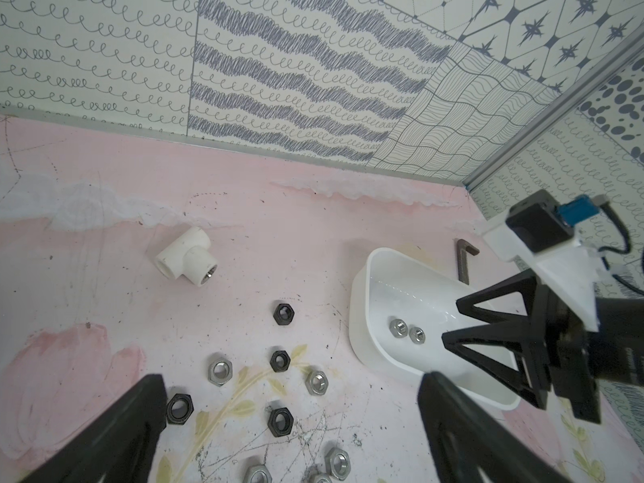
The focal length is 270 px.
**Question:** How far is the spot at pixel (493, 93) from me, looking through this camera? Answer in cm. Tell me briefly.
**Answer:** Depth: 60.5 cm.

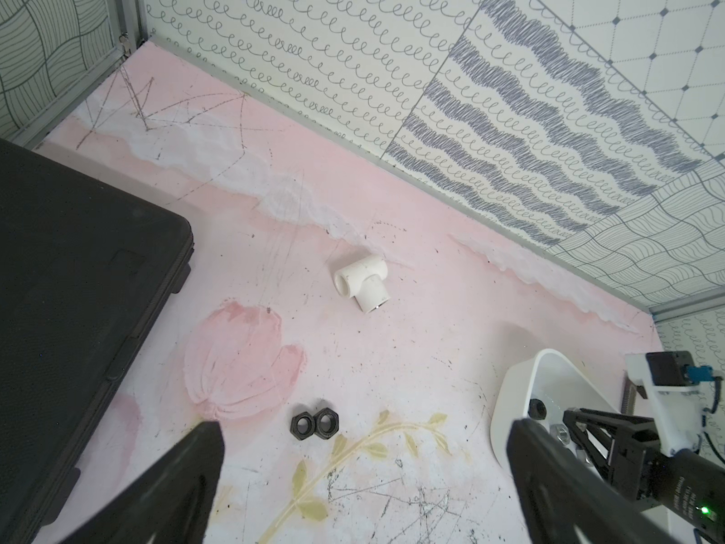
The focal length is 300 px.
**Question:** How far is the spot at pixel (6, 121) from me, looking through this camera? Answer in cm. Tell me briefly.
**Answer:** Depth: 31.1 cm.

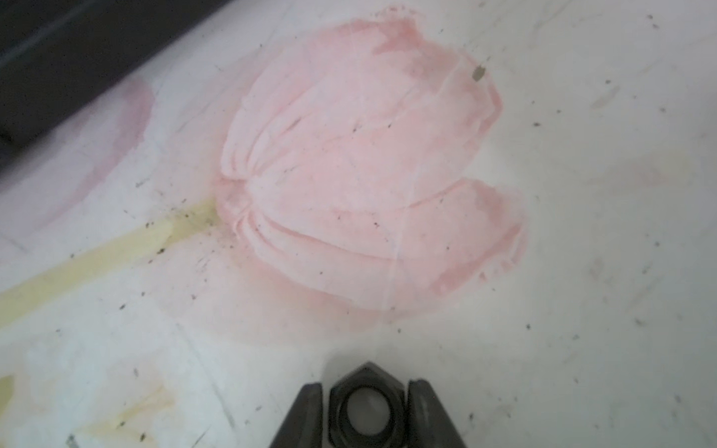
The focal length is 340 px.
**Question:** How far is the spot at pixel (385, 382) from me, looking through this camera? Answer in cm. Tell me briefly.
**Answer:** Depth: 9.9 cm.

